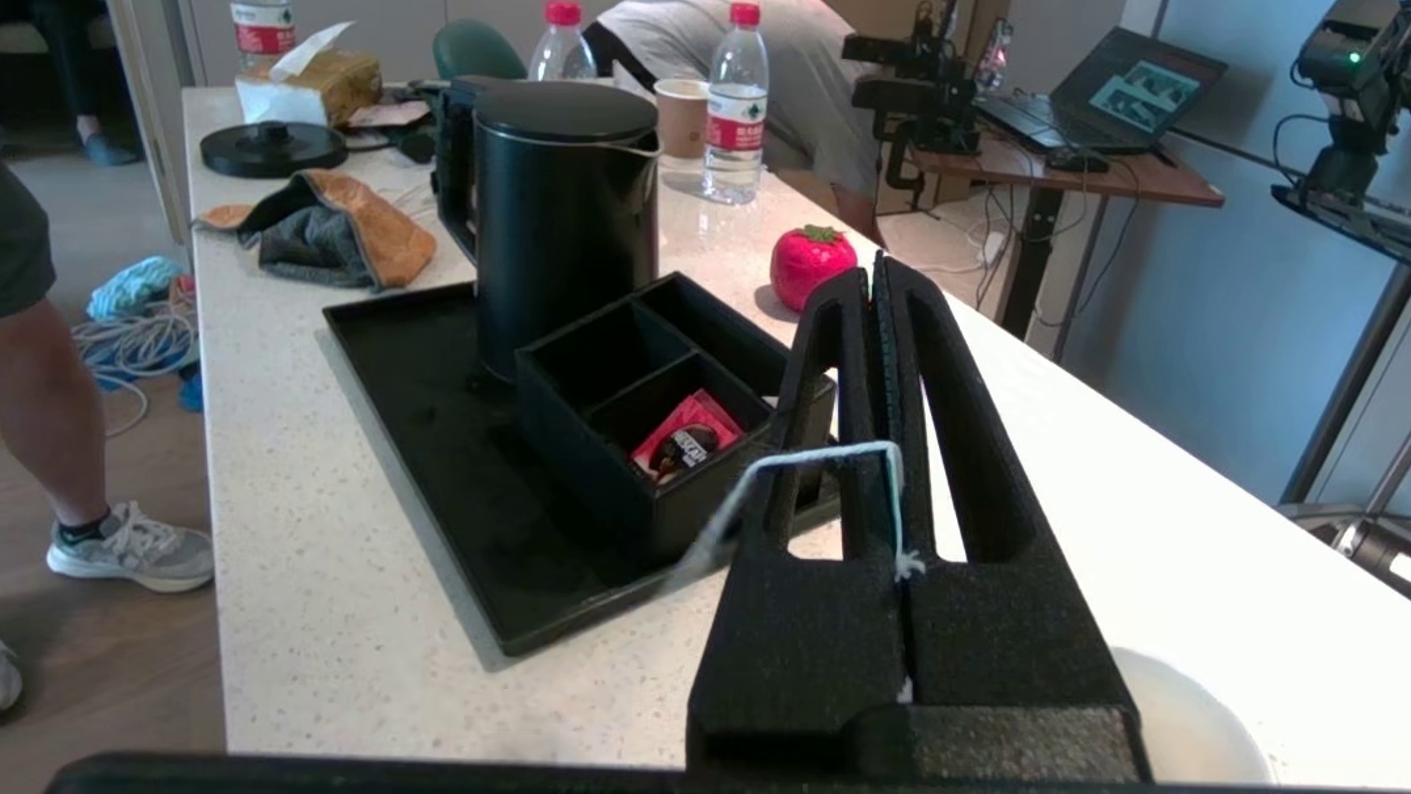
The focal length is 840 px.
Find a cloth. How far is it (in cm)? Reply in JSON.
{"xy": [324, 227], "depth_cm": 71.1}
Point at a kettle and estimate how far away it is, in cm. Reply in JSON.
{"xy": [546, 142], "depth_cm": 51.3}
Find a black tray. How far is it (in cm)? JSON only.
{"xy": [546, 568], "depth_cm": 44.1}
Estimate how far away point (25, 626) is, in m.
1.323
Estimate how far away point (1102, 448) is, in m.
0.599
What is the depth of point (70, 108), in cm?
281.9
